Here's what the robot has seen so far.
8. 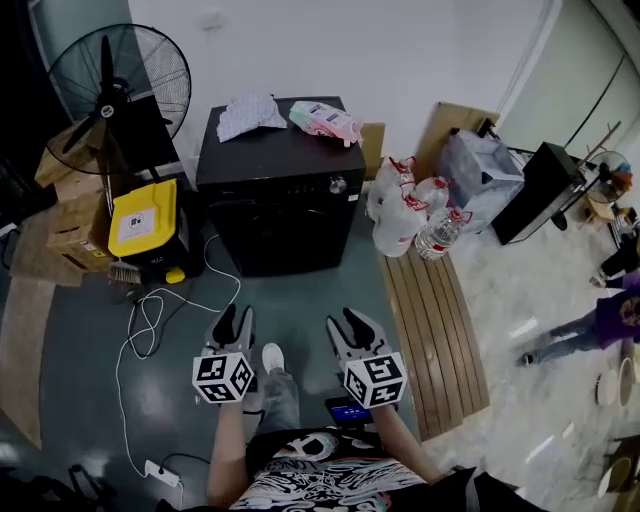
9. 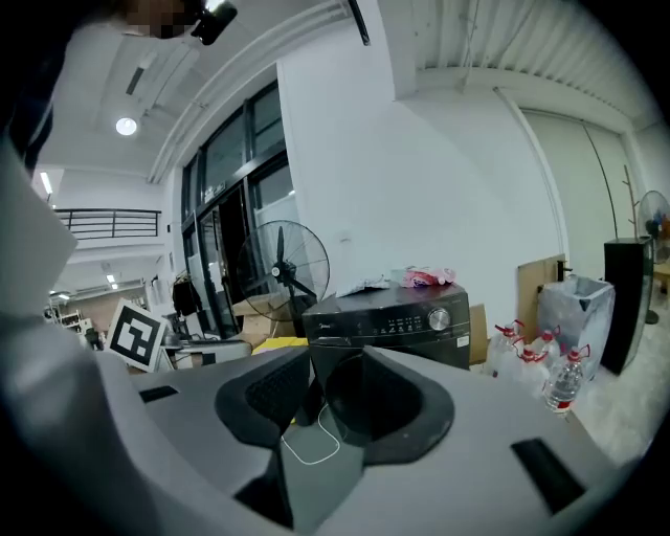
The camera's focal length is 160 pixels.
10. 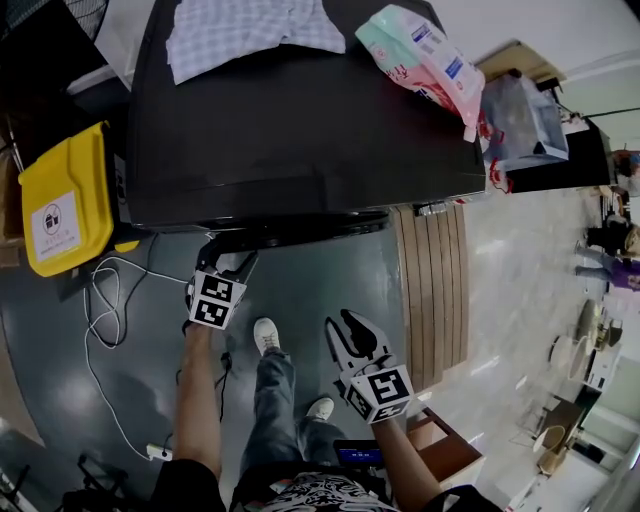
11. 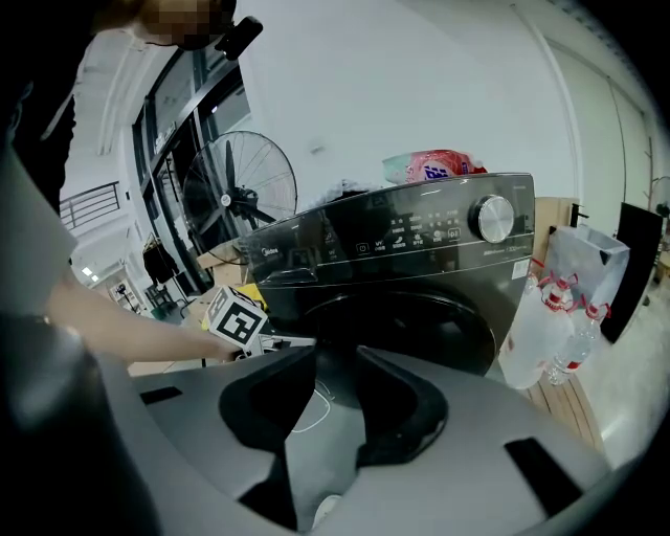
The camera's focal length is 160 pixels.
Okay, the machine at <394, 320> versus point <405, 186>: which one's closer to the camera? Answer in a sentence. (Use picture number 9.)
Measured from the camera, the closer of the machine at <394, 320> and point <405, 186> is the machine at <394, 320>.
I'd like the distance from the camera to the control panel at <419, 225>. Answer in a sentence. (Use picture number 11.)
From the lens, the control panel at <419, 225> is about 19.5 cm away.
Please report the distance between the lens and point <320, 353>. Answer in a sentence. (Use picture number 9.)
The estimated depth of point <320, 353> from the camera is 58.0 cm.
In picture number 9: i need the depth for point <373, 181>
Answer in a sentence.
As far as I can tell, point <373, 181> is 112.7 cm from the camera.
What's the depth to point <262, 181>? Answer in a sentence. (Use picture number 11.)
The estimated depth of point <262, 181> from the camera is 75.7 cm.
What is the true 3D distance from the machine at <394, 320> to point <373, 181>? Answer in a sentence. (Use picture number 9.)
Going straight from the machine at <394, 320> to point <373, 181> covers 108.6 cm.
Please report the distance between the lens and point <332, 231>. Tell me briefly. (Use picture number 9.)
The range from the camera to point <332, 231> is 128.6 cm.
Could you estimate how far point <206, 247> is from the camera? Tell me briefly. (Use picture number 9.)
Looking through the camera, point <206, 247> is about 242.1 cm away.
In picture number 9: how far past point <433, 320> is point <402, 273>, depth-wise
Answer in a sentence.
The additional distance from the camera to point <402, 273>, beyond point <433, 320>, is 23.8 cm.
